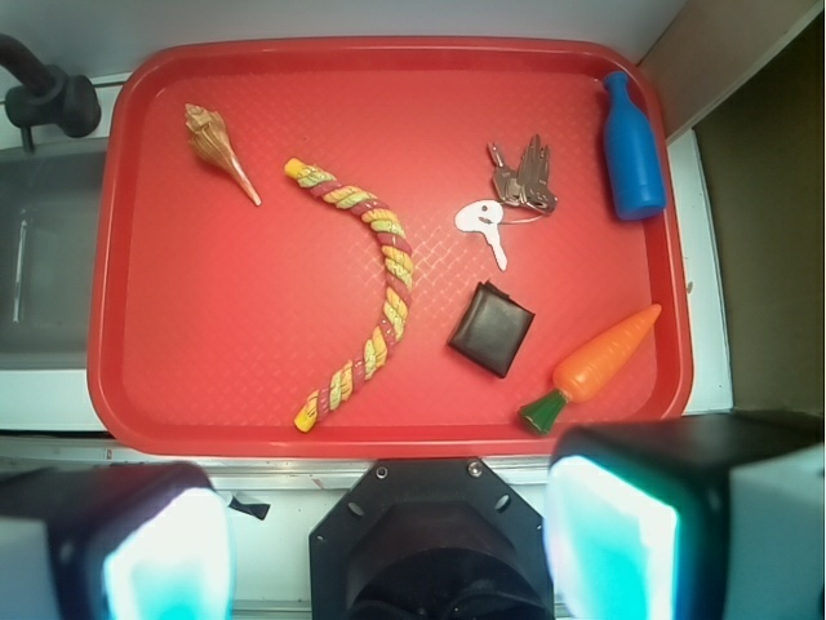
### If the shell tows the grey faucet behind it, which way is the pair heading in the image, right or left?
right

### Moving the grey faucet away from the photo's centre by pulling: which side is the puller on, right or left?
left

